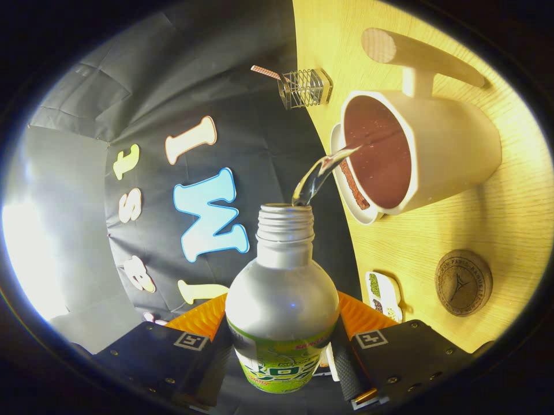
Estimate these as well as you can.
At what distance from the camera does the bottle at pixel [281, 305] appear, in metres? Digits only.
0.076
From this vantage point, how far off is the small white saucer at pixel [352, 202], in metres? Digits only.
0.385
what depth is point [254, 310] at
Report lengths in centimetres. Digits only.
7.7
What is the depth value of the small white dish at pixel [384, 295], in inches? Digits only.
12.0
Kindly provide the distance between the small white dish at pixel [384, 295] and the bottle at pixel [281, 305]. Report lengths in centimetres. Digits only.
35.2
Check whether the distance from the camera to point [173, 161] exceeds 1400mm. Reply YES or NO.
NO
